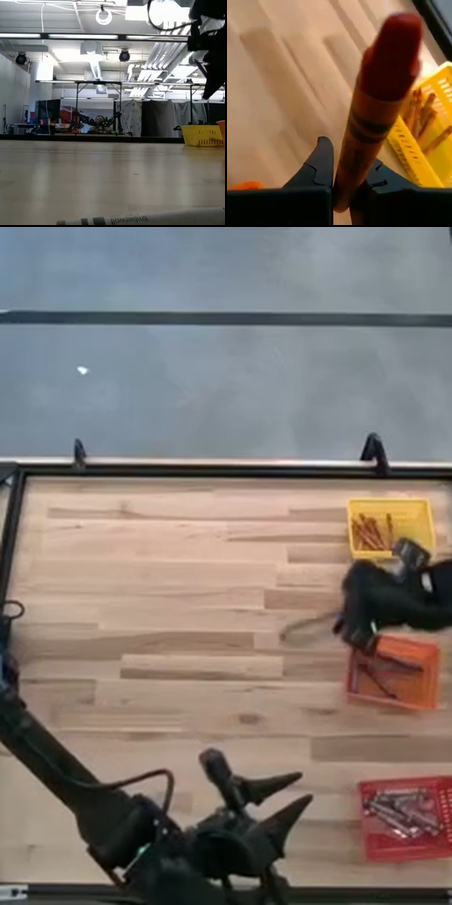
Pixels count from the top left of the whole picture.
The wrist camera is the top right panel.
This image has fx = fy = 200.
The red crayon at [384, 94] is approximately 1.0 centimetres in width.
